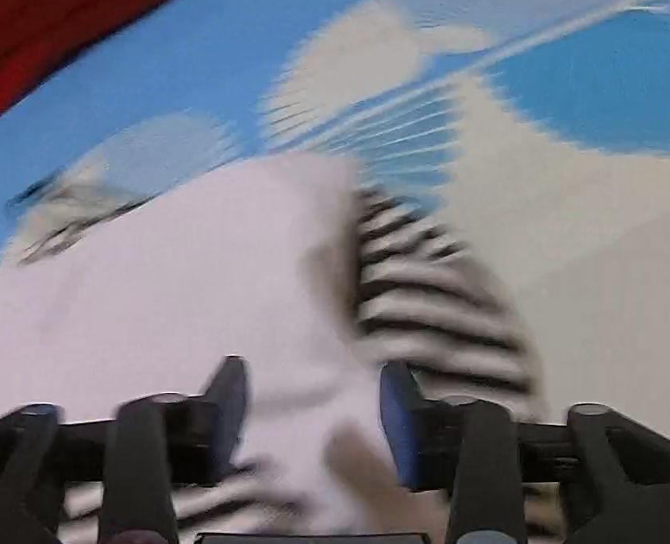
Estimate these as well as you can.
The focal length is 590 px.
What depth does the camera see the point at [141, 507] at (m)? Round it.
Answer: Somewhere near 0.07m.
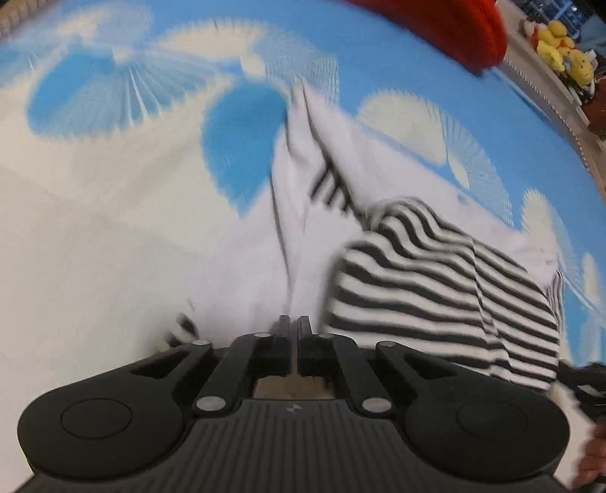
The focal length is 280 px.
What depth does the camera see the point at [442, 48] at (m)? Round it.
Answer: Somewhere near 0.44m.
